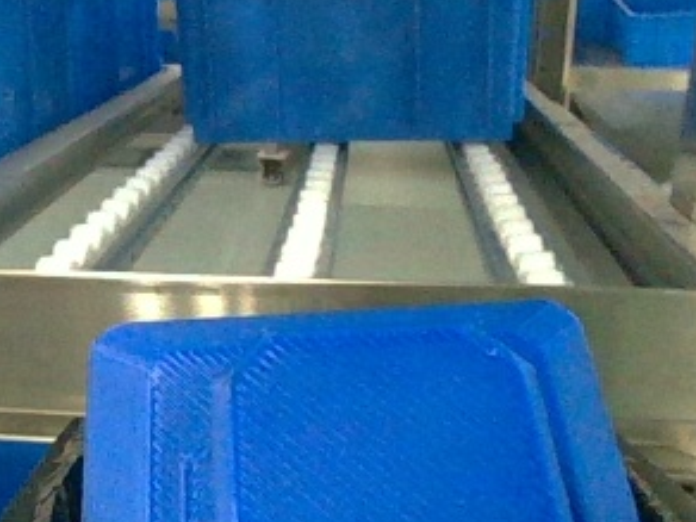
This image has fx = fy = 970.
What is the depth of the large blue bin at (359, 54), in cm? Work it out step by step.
Physical size ≈ 32.0 cm
Edges: (185, 62), (525, 48)
Apparent size = √((525 − 185)² + (62 − 48)²) = 340 px
Depth = focal length × physical size ÷ apparent size = 970 × 32.0 ÷ 340 = 91.3 cm
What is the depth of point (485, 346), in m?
0.074
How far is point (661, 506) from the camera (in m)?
0.076
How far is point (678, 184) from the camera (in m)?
0.592
